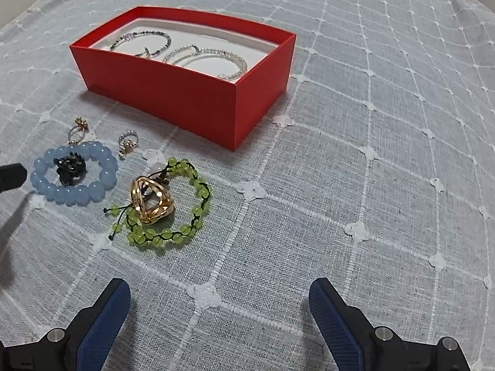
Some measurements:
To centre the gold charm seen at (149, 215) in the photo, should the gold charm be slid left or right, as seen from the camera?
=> right
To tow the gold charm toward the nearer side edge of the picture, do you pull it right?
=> no
